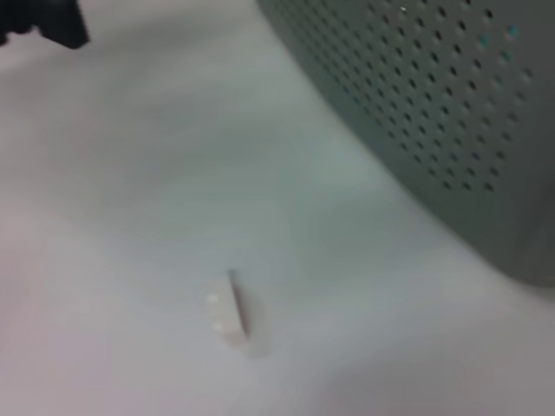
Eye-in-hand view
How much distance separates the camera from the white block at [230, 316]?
26.4 centimetres.
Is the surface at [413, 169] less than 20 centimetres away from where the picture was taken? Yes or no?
No.
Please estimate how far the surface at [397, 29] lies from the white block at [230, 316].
15.5 centimetres.
